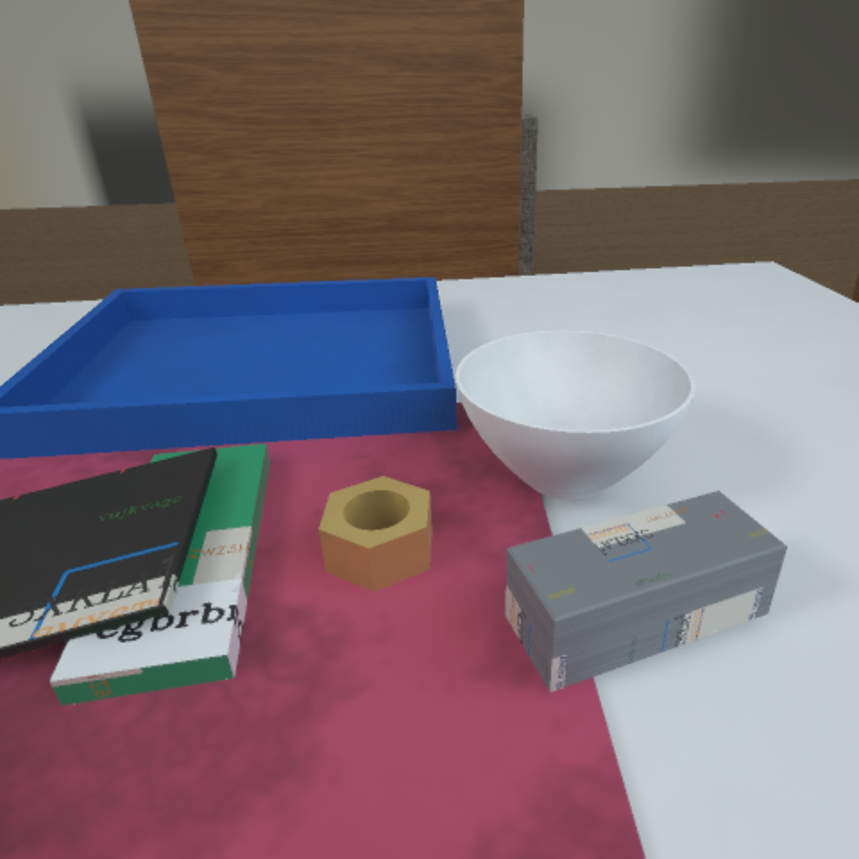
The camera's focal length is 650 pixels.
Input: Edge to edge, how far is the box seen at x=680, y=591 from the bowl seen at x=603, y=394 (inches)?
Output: About 1.0 inches
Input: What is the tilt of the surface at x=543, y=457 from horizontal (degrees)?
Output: About 66 degrees
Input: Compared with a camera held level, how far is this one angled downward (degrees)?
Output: About 30 degrees
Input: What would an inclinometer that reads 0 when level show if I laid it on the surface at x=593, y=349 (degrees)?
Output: About 74 degrees
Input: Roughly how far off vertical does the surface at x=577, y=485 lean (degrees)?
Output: About 37 degrees
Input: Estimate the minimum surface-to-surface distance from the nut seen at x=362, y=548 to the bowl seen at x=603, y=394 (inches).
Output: About 1.2 inches
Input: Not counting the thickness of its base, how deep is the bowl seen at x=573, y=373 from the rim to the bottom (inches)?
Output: About 1.9 inches
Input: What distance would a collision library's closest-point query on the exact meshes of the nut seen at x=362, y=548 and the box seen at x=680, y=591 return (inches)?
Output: About 1.4 inches
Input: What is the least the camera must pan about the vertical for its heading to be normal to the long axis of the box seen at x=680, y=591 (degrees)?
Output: About 18 degrees
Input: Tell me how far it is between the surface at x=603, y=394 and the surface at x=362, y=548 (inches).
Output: About 5.7 inches
